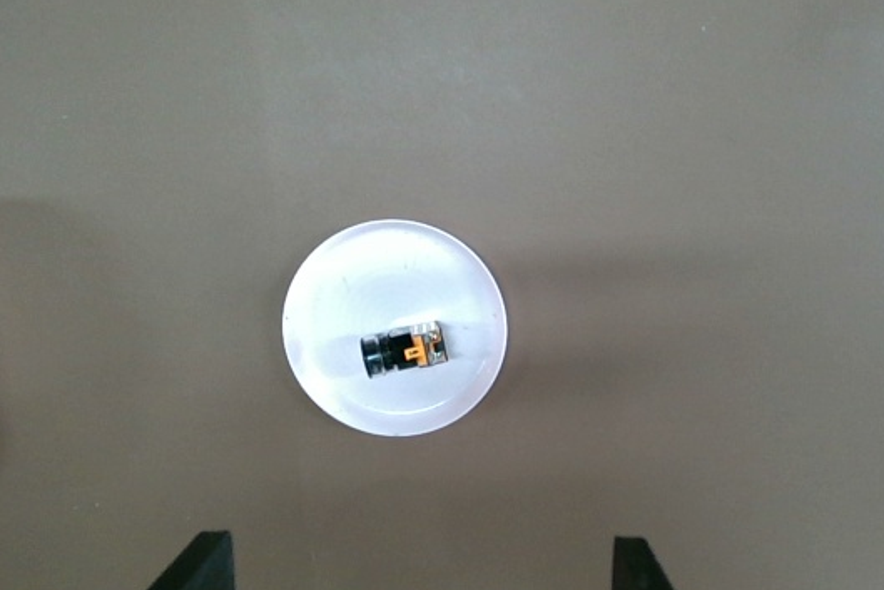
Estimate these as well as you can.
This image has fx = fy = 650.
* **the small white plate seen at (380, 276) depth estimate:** 541 millimeters
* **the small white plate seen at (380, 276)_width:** 186 millimeters
